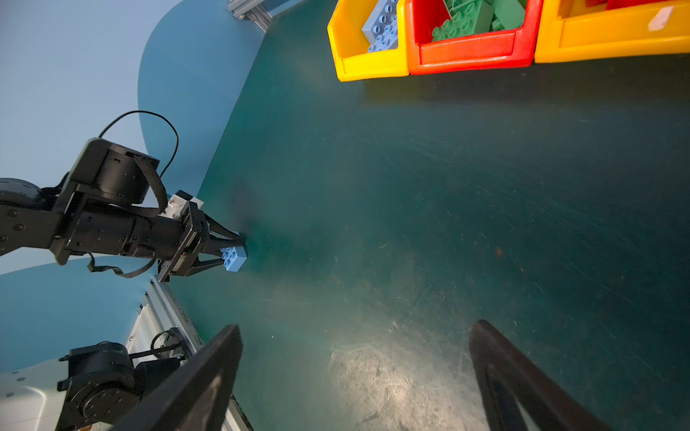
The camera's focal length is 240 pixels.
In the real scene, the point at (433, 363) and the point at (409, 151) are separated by 20 cm, point to point.
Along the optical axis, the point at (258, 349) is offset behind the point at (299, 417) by 7 cm.
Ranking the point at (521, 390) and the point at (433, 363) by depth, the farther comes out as the point at (433, 363).
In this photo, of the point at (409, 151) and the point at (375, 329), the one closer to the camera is the point at (375, 329).
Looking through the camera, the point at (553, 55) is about 20 cm away.
